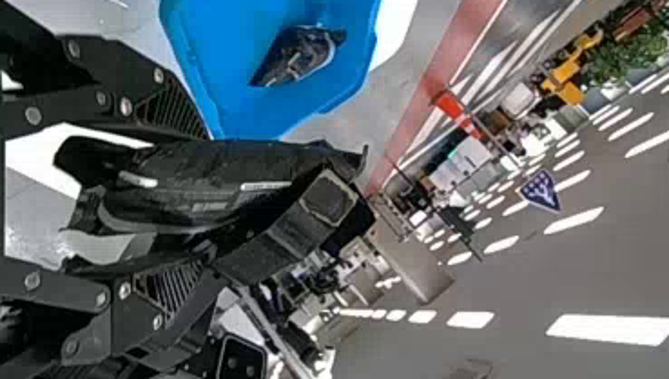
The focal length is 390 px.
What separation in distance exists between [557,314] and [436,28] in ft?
9.517

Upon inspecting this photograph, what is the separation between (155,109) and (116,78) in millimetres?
17

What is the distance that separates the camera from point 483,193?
911.6 cm

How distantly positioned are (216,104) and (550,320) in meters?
4.168

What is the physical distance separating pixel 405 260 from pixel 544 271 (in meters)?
3.099

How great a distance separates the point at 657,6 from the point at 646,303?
6674 millimetres

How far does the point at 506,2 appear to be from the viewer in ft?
11.981

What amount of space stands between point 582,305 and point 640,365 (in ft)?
3.609

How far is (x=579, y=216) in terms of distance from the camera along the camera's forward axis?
5.394 metres

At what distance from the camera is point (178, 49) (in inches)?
11.68

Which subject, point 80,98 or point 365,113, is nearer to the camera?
point 80,98

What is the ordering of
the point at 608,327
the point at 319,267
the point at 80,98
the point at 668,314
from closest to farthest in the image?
the point at 80,98
the point at 668,314
the point at 608,327
the point at 319,267

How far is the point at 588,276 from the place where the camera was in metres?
3.942

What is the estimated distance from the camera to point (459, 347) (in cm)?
457.5

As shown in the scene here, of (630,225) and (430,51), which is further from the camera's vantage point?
(630,225)

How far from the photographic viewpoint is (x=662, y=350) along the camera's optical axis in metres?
2.507

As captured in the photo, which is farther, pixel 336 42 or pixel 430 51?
pixel 430 51

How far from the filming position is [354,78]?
56.3 centimetres

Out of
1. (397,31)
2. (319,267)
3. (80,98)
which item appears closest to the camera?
(80,98)

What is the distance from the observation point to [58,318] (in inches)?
4.32

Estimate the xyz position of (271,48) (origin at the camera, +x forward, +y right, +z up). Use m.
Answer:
(0.485, -0.078, 0.174)

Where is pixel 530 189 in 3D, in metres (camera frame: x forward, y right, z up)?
(4.545, 2.275, -0.001)

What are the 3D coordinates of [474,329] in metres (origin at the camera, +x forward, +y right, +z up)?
(4.730, 1.702, -1.706)
